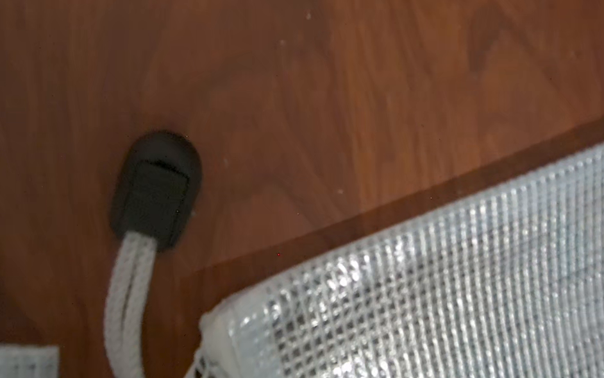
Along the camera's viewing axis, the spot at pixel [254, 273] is 4 in out.
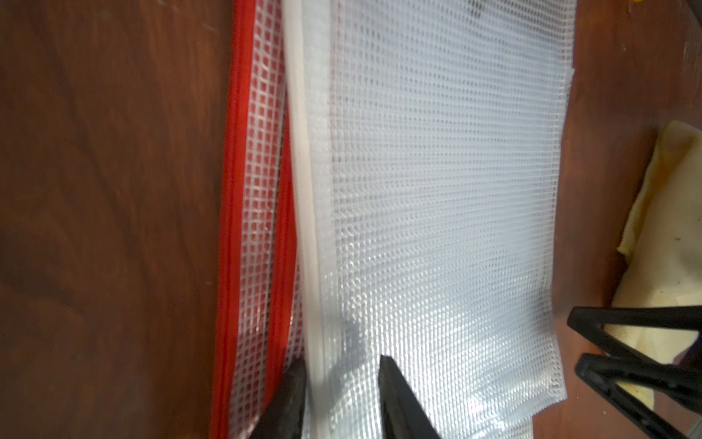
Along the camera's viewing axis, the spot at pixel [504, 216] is 6 in out.
